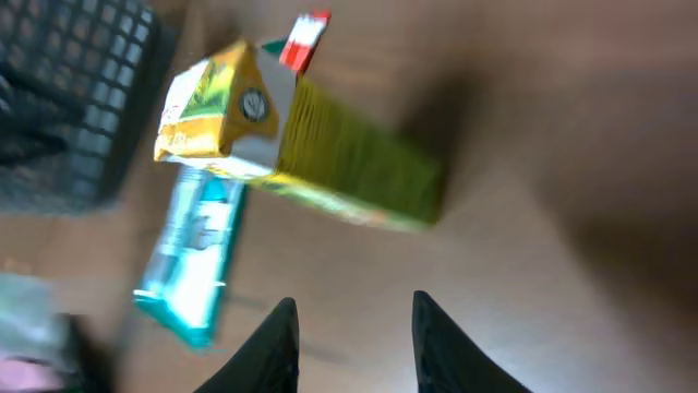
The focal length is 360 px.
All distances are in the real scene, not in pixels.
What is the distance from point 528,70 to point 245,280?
0.25 meters

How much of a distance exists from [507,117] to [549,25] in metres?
0.05

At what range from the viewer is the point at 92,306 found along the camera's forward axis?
19.76 inches

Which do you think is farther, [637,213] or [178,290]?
[178,290]

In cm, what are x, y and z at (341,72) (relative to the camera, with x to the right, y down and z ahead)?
(-0.3, -9.7, 28.0)

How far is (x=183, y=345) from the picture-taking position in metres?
0.32

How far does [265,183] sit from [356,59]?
17.5 cm

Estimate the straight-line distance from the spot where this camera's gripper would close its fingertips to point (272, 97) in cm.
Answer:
7.4

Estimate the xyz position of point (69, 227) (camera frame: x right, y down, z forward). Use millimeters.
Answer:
(-545, 65, 691)

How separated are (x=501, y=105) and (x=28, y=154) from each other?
453 millimetres

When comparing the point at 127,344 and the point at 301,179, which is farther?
the point at 127,344

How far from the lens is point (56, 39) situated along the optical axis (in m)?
0.45

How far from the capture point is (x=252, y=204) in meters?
0.31

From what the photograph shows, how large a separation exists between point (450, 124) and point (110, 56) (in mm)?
524

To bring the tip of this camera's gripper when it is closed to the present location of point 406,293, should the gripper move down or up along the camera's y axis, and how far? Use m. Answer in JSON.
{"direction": "down", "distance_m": 0.020}

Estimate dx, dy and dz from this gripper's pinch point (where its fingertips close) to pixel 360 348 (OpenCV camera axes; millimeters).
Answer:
(9, 55, 110)

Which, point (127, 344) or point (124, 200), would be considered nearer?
point (127, 344)

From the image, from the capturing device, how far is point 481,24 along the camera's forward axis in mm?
209

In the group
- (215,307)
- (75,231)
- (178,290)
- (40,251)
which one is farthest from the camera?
(40,251)

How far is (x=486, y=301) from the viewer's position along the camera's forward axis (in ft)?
0.55

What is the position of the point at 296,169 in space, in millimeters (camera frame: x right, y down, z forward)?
(-17, -9, 123)

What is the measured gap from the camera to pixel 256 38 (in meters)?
0.39

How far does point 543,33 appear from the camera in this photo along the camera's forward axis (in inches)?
7.23

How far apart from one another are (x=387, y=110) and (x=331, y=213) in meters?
0.08

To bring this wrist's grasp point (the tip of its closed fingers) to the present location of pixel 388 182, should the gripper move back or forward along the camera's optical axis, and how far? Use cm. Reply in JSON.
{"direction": "forward", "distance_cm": 6.8}

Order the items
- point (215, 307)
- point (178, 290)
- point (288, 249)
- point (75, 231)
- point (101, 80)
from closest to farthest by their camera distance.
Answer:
1. point (288, 249)
2. point (215, 307)
3. point (178, 290)
4. point (101, 80)
5. point (75, 231)

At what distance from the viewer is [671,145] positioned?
139mm
